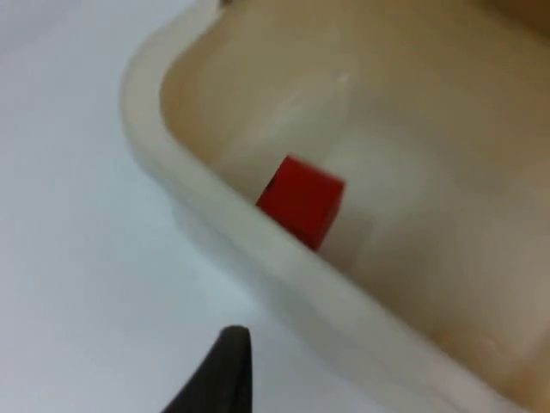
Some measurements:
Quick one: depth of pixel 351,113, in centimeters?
~45.7 cm.

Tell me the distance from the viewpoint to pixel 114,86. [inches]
~18.8 in.

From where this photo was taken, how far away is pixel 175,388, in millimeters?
~358 mm.

